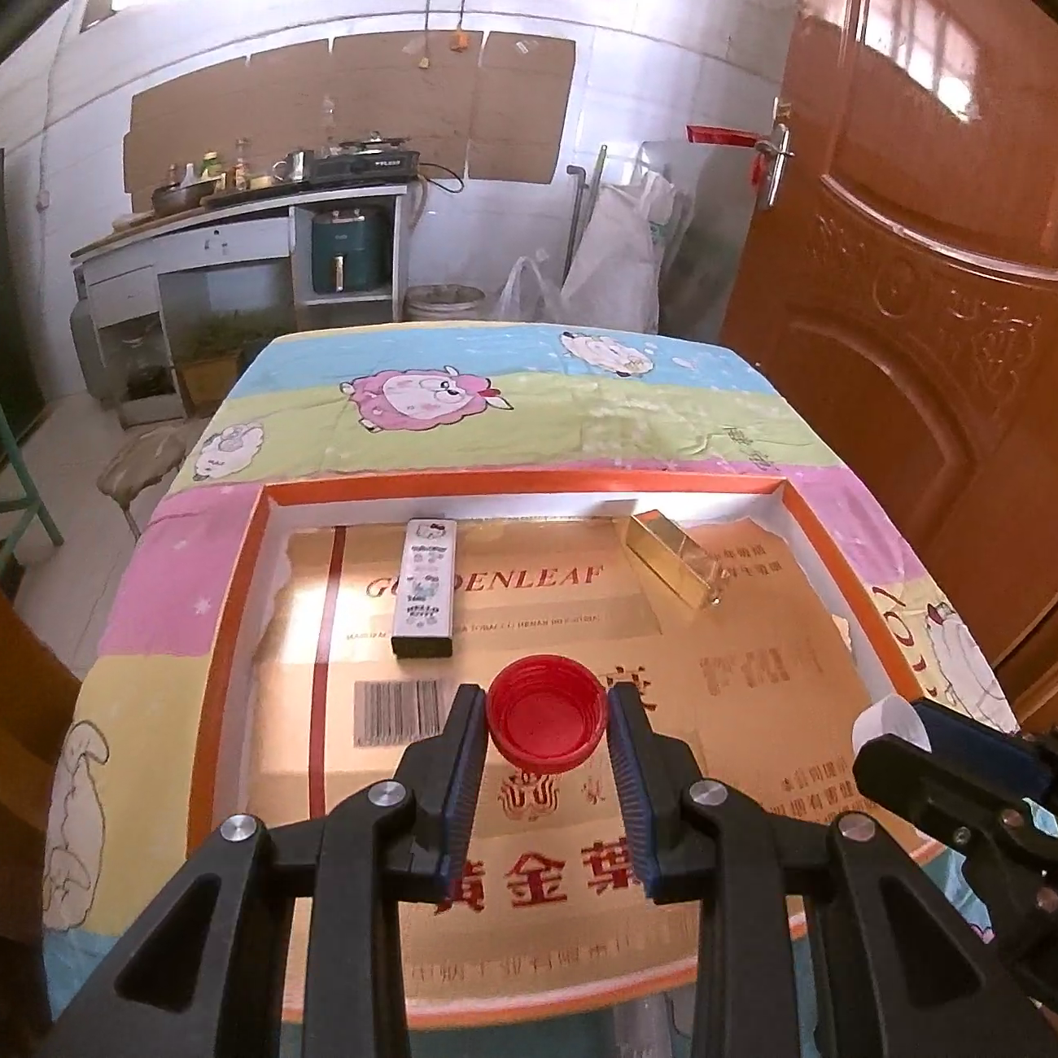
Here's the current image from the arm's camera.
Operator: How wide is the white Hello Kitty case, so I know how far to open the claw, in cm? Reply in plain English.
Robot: The white Hello Kitty case has a width of 2.5 cm.
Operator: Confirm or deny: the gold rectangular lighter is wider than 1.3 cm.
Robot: yes
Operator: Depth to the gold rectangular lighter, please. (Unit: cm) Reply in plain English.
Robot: Seen from the camera, the gold rectangular lighter lies at a depth of 23.8 cm.
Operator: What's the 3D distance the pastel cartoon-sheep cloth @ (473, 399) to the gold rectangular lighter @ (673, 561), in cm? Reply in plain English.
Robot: The direct distance between the pastel cartoon-sheep cloth and the gold rectangular lighter works out to 21.4 cm.
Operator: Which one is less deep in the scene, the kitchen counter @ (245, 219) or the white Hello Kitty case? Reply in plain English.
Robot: In this photo, of the kitchen counter and the white Hello Kitty case, the one closer to the camera is the white Hello Kitty case.
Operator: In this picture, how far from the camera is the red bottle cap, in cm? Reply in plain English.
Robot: Seen from the camera, the red bottle cap lies at a depth of 12.5 cm.
